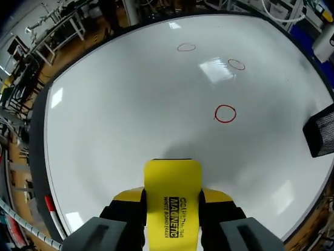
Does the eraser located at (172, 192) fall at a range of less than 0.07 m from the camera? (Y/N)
N
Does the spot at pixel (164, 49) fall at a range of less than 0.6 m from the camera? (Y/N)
Y
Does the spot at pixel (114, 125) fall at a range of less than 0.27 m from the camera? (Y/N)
Y
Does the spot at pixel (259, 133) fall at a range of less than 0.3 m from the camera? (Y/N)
Y
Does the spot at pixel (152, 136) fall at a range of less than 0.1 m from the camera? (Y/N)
N
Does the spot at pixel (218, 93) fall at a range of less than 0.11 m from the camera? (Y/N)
N
